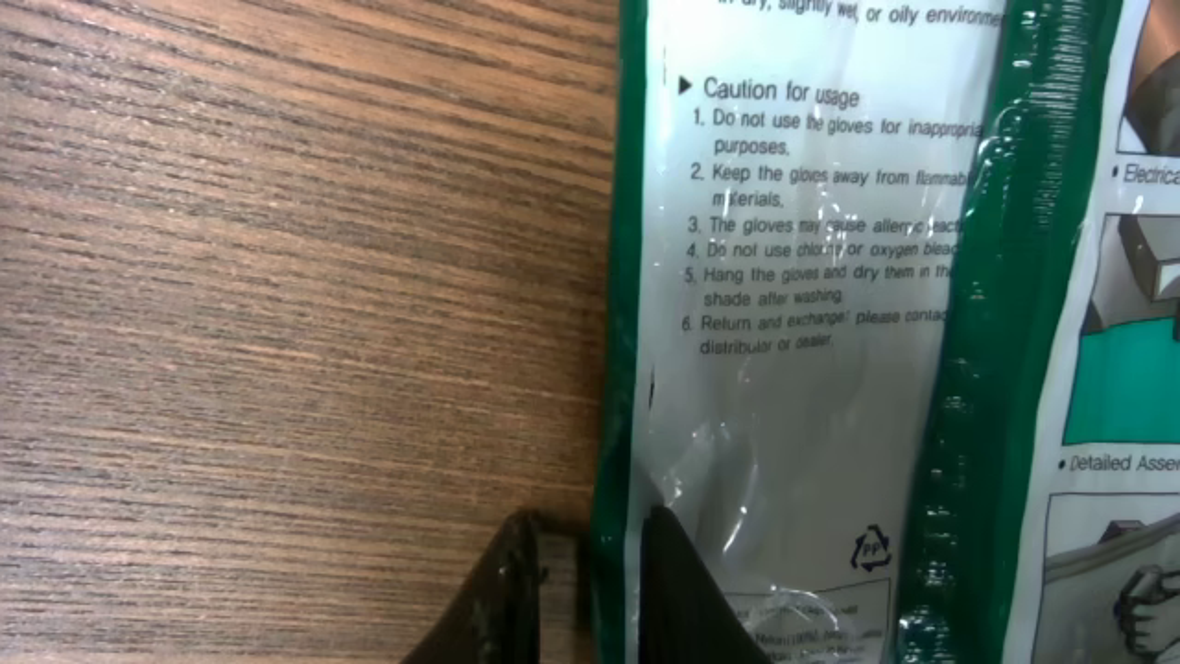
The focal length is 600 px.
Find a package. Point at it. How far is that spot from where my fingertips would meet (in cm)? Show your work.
Where the fingertips would meet: pixel (585, 545), depth ~ 9.5 cm
Package: pixel (801, 102), depth ~ 8.5 cm
Forward = object depth - fingertip depth = 8.5 - 9.5 = -1.0 cm
Right of the fingertips ~ 3.1 cm
Down from the fingertips ~ -6.7 cm
Straight-line distance = sqrt(forward**2 + right**2 + down**2) = sqrt((-1.0)**2 + 3.1**2 + (-6.7)**2) = 7.4 cm
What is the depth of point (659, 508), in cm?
9.3
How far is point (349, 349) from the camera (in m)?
0.088
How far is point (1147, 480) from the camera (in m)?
0.102
